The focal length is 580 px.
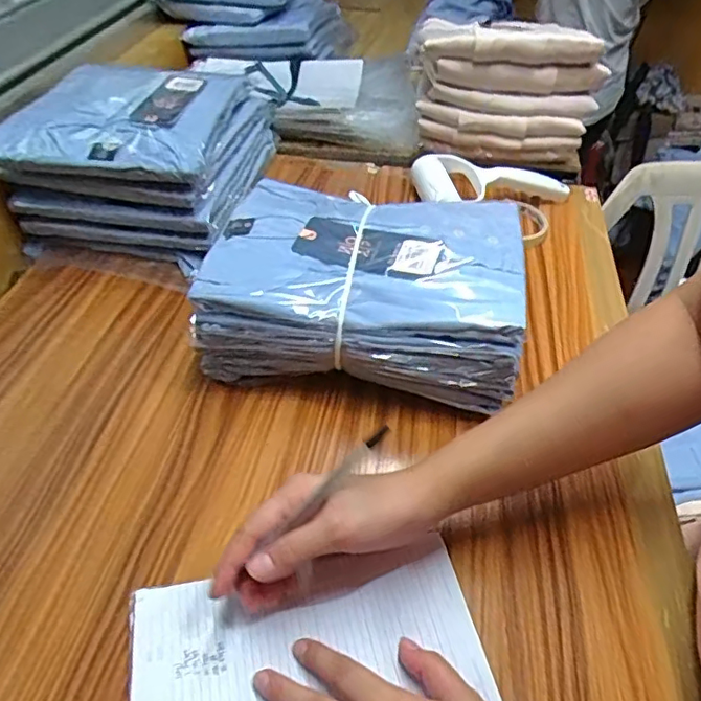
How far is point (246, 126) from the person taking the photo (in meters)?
0.720

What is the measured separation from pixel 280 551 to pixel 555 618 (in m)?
0.180

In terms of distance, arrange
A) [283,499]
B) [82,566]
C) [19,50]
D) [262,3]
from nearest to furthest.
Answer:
[283,499] < [82,566] < [19,50] < [262,3]

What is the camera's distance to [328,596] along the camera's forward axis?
0.363m

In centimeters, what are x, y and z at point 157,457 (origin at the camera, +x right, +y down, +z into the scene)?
(-14.6, 8.2, 44.5)

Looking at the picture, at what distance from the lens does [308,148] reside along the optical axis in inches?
32.53

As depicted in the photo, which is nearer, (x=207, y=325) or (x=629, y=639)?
(x=629, y=639)

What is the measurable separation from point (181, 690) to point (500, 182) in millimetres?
621

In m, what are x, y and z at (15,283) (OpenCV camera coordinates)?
(-0.333, -0.066, 0.599)

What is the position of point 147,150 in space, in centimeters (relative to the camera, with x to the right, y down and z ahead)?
(-19.3, -18.9, 57.6)

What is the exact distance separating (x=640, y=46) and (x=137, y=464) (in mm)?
2367

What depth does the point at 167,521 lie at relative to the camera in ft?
1.330

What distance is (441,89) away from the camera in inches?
29.42

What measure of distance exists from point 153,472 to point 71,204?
326 millimetres

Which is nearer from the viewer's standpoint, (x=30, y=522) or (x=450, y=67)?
(x=30, y=522)

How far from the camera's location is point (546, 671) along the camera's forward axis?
1.088 feet

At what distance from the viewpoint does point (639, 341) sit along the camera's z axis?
0.356 metres

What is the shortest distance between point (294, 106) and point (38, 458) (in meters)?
0.592

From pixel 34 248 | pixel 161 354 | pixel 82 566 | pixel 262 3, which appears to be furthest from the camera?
pixel 262 3

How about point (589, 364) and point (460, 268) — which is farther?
point (460, 268)

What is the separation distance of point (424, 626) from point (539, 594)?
0.082m

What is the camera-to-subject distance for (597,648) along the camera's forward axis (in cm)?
34.1

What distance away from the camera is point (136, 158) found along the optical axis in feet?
1.876
